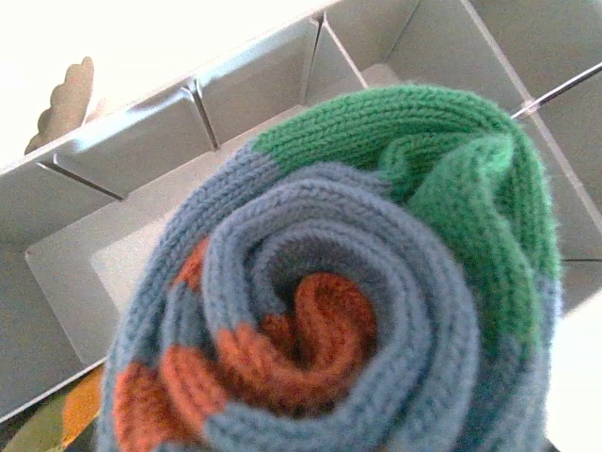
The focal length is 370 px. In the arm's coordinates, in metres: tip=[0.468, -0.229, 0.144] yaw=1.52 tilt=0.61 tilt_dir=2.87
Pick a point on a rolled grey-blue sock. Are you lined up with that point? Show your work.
Rolled grey-blue sock: at (376, 282)
Going straight down, the gripper lands at: (276, 317)
Error right in the image ≈ 0.007 m
Error up in the image ≈ 0.019 m
Image right, in the arm's axes = (cos(yaw), sin(yaw)) = (cos(1.52), sin(1.52)) = (0.051, 0.999)
Image up, in the arm's axes = (-sin(yaw), cos(yaw)) = (-0.999, 0.051)
Move = error right · image right + error up · image up = 0.007 · (0.051, 0.999) + 0.019 · (-0.999, 0.051) = (-0.019, 0.008) m
Goal = tip + move = (0.468, -0.229) + (-0.019, 0.008) = (0.449, -0.221) m
Distance to move = √((-0.019)² + 0.008²) = 0.021 m
Lined up (within 0.02 m)? 0.021 ≥ 0.02, so no
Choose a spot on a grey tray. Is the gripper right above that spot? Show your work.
Grey tray: at (254, 89)
Going straight down, the gripper lands at: (276, 317)
Error right in the image ≈ -0.013 m
Error up in the image ≈ 0.111 m
Image right, in the arm's axes = (cos(yaw), sin(yaw)) = (cos(1.52), sin(1.52)) = (0.051, 0.999)
Image up, in the arm's axes = (-sin(yaw), cos(yaw)) = (-0.999, 0.051)
Move = error right · image right + error up · image up = -0.013 · (0.051, 0.999) + 0.111 · (-0.999, 0.051) = (-0.112, -0.007) m
Goal = tip + move = (0.468, -0.229) + (-0.112, -0.007) = (0.356, -0.236) m
Distance to move = √((-0.112)² + (-0.007)²) = 0.112 m
Lined up (within 0.02 m)? 0.112 ≥ 0.02, so no
